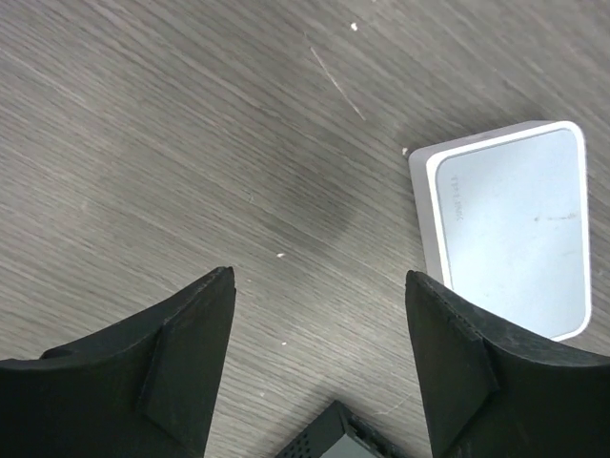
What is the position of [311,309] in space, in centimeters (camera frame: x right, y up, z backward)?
(0.3, -3.9, -19.8)

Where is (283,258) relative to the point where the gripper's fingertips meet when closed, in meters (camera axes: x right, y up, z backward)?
(-0.014, 0.005, -0.041)

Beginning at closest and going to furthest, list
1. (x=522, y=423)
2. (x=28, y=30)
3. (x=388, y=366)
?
(x=522, y=423) → (x=28, y=30) → (x=388, y=366)

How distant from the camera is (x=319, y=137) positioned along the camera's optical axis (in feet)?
0.582

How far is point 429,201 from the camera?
170mm

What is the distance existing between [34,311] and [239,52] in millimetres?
143

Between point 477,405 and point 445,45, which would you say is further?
point 445,45

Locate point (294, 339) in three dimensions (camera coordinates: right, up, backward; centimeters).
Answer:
(-0.5, -5.4, -20.2)

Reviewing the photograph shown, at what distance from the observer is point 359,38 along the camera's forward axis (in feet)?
0.553

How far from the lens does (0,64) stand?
160 millimetres

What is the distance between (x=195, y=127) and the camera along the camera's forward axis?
17.2cm

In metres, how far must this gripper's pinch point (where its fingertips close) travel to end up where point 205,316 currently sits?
0.048

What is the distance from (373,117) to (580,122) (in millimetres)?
101

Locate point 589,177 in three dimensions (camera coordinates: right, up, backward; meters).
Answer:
(0.140, 0.025, -0.194)

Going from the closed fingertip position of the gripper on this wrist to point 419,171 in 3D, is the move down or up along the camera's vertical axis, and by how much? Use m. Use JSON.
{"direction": "up", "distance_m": 0.043}

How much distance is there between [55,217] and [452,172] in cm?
16.5

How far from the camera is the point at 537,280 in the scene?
0.180 m

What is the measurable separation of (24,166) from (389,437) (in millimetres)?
219

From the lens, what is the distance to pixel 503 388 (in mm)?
66

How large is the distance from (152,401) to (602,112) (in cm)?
21.9

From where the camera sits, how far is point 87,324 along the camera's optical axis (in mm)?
190

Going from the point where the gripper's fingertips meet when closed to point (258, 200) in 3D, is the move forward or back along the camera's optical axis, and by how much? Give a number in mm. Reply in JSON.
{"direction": "forward", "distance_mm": 33}

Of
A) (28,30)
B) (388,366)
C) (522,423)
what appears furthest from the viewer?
(388,366)

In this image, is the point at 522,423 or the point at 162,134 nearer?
the point at 522,423

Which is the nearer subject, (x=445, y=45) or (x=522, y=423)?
(x=522, y=423)

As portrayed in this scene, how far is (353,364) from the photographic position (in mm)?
208

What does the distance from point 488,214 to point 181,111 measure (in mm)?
134
